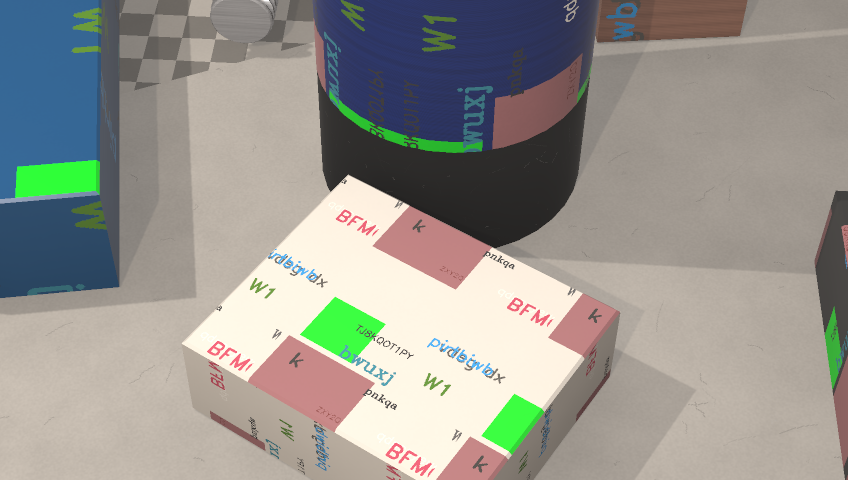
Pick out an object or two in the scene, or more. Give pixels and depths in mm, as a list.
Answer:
- box (399, 350): 374 mm

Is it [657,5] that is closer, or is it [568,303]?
[568,303]

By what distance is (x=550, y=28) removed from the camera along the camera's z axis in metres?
0.381

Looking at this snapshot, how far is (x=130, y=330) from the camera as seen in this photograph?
41.4cm

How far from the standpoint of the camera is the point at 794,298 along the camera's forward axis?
423 mm

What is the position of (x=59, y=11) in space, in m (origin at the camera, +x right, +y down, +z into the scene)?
(-0.104, -0.065, 0.441)

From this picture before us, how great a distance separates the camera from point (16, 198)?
0.393 metres

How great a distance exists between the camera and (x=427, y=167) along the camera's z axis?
40.8cm

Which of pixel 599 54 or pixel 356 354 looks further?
pixel 599 54

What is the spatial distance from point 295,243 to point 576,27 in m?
0.090

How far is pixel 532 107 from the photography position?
1.306 ft

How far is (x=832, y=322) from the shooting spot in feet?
1.331

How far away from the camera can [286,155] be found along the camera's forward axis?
458 millimetres

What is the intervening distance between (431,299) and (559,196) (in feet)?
0.229

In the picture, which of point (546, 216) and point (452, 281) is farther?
point (546, 216)

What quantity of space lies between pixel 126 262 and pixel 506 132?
113 mm

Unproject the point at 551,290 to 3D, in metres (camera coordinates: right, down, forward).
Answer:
(0.032, 0.013, 0.387)

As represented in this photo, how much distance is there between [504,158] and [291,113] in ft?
0.291
